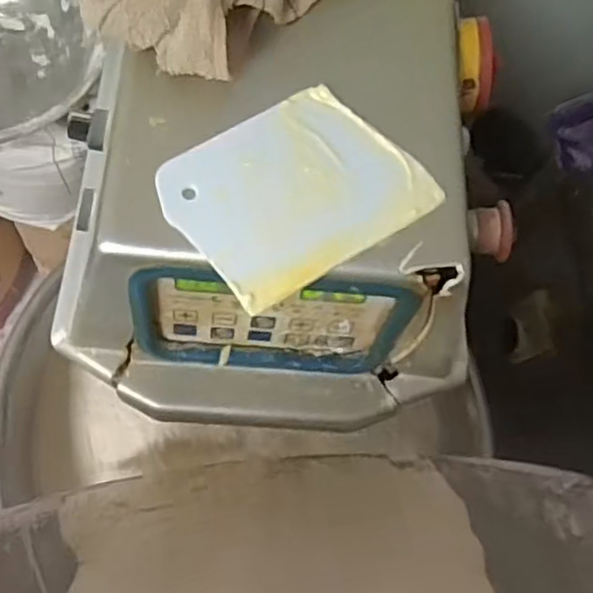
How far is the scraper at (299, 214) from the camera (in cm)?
36.5
